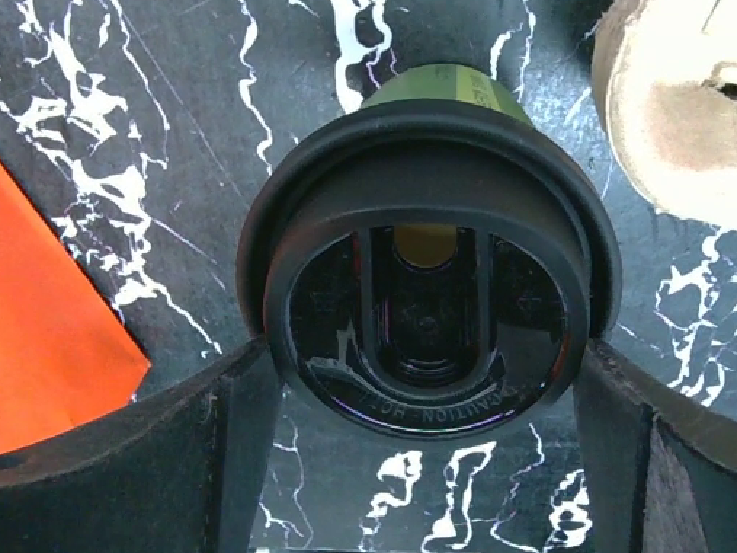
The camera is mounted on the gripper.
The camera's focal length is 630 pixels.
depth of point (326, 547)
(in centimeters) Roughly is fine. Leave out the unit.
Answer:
40
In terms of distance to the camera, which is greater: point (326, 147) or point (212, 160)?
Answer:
point (212, 160)
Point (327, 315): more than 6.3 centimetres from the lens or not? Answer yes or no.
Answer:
yes
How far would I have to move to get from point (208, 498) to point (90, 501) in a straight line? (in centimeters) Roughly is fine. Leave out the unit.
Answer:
3
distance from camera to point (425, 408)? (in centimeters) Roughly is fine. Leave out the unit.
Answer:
14
